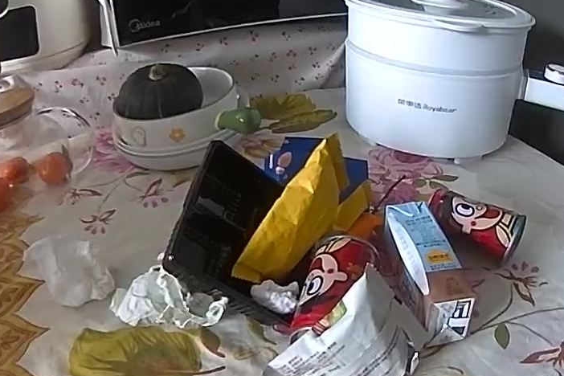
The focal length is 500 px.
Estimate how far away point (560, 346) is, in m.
0.337
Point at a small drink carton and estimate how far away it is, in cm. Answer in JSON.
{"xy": [430, 261], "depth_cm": 34.7}
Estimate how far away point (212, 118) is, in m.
0.521
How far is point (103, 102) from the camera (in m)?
0.623
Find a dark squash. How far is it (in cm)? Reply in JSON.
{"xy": [158, 91], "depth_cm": 50.9}
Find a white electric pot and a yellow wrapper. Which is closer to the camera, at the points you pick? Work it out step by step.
White electric pot: at (430, 77), depth ≈ 49.1 cm
Yellow wrapper: at (301, 205), depth ≈ 35.7 cm
Comparison: 35.7 < 49.1
Answer: yellow wrapper
